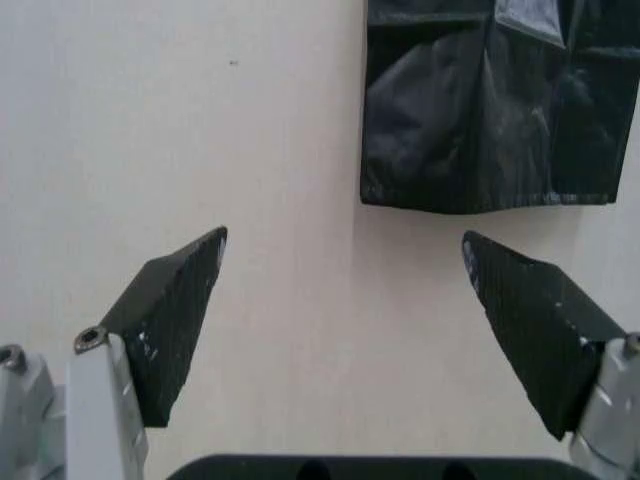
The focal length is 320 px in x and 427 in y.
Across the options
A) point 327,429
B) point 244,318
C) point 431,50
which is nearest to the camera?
point 431,50

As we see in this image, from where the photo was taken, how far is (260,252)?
0.359 metres

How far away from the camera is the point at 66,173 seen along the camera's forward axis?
30.7 centimetres

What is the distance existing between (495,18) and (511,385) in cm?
37.0

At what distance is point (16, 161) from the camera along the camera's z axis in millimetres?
299

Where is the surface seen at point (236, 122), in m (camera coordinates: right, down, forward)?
(-0.080, -0.088, 0.314)

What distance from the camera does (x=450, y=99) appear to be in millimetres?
275

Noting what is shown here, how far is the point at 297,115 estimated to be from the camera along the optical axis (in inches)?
12.58

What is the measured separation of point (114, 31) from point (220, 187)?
0.134 m

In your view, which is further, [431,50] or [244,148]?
[244,148]

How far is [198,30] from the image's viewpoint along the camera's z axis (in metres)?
0.288

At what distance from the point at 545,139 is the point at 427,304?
7.18 inches

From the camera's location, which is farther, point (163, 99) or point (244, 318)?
point (244, 318)

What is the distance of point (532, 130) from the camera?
304mm

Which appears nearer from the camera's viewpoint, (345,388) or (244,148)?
(244,148)

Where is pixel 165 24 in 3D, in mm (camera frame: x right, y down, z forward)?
(-136, -145, 283)

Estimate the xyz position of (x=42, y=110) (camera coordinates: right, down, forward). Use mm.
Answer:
(-251, -90, 290)

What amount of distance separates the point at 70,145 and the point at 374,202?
0.291 metres

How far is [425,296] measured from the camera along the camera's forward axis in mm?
401

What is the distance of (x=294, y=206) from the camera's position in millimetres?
348

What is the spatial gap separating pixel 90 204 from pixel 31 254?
0.250 ft

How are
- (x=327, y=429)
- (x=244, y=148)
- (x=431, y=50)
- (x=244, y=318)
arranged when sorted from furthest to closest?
(x=327, y=429)
(x=244, y=318)
(x=244, y=148)
(x=431, y=50)

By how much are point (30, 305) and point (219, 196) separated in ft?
0.726
